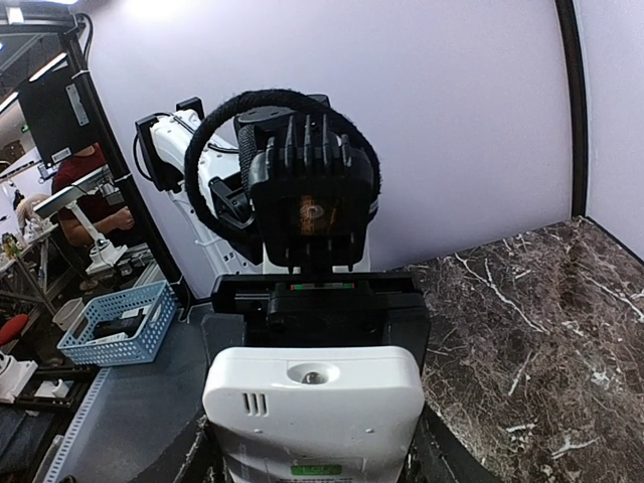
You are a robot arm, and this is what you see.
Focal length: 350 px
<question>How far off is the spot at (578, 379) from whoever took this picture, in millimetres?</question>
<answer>353</answer>
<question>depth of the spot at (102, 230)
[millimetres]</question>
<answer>1250</answer>
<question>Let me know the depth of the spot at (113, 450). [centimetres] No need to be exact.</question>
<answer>47</answer>
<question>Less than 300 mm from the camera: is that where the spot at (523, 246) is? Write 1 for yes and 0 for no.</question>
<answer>0</answer>
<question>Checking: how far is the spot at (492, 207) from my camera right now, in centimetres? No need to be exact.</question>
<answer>71</answer>
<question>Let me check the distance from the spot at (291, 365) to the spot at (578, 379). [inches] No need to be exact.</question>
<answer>19</answer>
